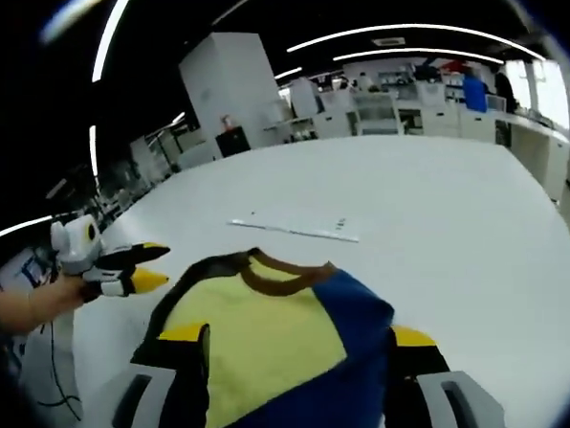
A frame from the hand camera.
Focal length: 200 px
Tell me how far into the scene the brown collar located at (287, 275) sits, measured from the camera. Around 0.24 m.
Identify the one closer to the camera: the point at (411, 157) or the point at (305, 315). The point at (305, 315).
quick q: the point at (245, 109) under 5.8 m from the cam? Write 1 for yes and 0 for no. 1
